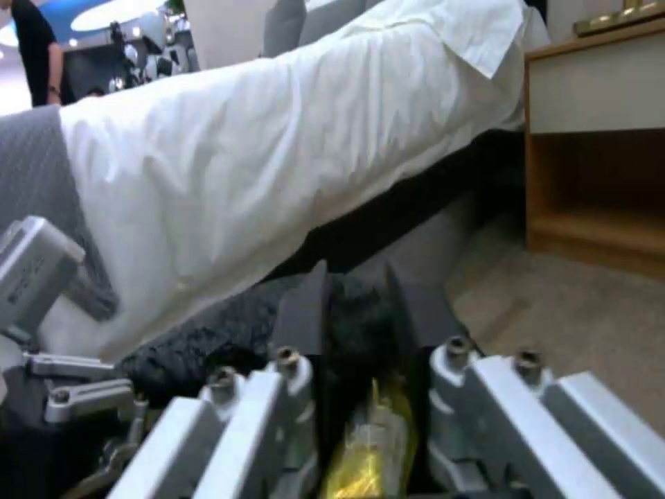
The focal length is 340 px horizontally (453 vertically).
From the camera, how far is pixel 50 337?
0.414 metres

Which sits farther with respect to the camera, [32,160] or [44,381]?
[32,160]

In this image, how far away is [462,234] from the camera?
3.565 ft

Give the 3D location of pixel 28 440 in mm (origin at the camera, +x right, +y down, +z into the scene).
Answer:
(-137, 66, 153)

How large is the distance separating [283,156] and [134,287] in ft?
0.863

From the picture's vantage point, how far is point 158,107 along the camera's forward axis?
47.5 centimetres

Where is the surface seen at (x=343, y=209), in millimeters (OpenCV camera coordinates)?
(21, -52, 662)

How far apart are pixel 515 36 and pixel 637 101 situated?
301mm

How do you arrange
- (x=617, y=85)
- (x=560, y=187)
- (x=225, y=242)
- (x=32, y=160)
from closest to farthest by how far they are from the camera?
(x=32, y=160) → (x=225, y=242) → (x=617, y=85) → (x=560, y=187)

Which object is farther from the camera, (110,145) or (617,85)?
(617,85)

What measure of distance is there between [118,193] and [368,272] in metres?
0.501

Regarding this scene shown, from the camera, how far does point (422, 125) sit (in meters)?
0.735

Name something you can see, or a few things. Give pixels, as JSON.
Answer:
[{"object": "wrapper", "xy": [368, 450]}]

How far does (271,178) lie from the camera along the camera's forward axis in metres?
0.551

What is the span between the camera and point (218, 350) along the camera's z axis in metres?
0.217

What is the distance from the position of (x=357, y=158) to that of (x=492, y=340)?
447 millimetres

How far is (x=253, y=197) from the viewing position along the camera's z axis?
540 millimetres

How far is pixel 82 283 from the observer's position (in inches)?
16.72
